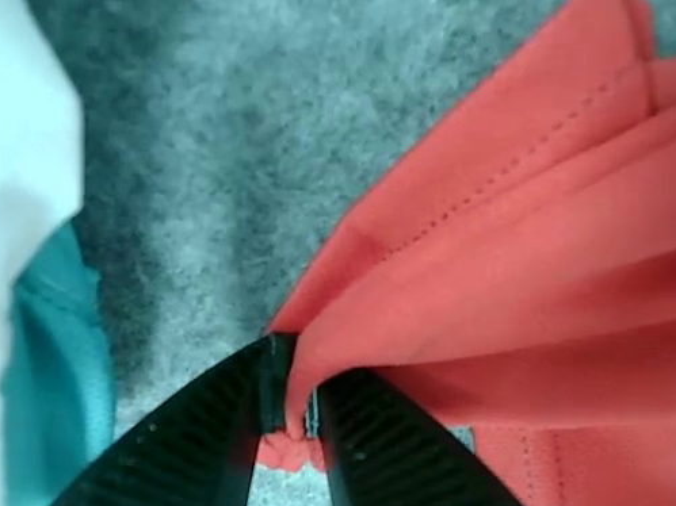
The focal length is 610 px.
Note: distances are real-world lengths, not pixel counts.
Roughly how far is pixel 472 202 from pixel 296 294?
0.04 m

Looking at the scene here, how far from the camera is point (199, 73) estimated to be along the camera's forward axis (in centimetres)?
10.3

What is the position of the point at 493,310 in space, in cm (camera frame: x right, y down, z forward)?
(2.9, 1.1, 11.5)

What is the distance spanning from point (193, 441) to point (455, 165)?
0.06 metres

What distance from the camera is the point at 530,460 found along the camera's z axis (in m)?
0.13

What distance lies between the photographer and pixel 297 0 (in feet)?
0.32

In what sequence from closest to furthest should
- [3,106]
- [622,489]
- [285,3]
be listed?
[3,106] < [285,3] < [622,489]

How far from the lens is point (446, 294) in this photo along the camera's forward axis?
11.0 cm

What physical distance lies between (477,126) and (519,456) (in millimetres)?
72

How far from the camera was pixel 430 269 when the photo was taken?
0.11 metres

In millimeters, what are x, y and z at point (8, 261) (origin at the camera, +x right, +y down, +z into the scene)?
(-38, 1, 70)

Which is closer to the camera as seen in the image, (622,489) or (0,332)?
(0,332)

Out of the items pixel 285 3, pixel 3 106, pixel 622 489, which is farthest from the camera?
pixel 622 489

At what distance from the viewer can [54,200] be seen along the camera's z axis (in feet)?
0.24

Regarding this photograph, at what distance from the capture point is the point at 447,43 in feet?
0.33

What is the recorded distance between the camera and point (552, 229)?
107 mm

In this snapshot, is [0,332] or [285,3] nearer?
[0,332]

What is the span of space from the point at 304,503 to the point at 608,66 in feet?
0.36

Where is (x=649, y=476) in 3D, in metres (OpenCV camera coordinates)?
(0.066, 0.047, 0.133)

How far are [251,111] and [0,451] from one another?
0.208ft

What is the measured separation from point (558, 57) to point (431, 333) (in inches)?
2.06

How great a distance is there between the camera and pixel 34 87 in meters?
0.06

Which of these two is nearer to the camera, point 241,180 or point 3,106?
point 3,106
